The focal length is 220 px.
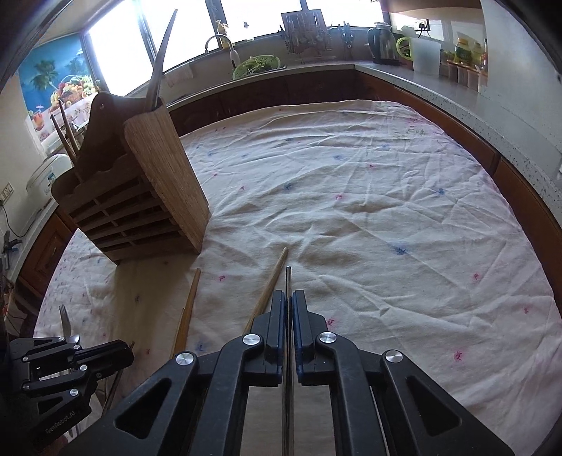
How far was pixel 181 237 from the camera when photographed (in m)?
0.18

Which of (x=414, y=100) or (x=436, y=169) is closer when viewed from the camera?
(x=436, y=169)

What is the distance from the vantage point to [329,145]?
0.918 ft

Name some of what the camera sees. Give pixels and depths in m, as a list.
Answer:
- slim grey metal chopstick (288, 280): 0.159 m

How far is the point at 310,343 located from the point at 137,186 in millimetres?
159

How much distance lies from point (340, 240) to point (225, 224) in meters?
0.12

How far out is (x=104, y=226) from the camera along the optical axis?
0.547ft

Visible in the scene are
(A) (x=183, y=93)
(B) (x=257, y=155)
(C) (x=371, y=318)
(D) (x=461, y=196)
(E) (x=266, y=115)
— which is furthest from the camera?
(A) (x=183, y=93)

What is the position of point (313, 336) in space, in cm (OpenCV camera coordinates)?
(1.2, 4.0, 8.4)

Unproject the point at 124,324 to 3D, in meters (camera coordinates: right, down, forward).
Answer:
(-0.160, 0.083, 0.158)

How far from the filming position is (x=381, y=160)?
9.30 inches

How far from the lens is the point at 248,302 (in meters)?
0.16

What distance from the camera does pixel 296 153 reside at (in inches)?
11.07

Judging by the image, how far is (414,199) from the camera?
0.18 meters

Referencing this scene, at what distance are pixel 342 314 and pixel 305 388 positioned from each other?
5.5cm

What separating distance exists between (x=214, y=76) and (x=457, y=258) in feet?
5.74

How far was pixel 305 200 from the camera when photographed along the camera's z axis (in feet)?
0.70

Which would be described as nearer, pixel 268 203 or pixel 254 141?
pixel 268 203
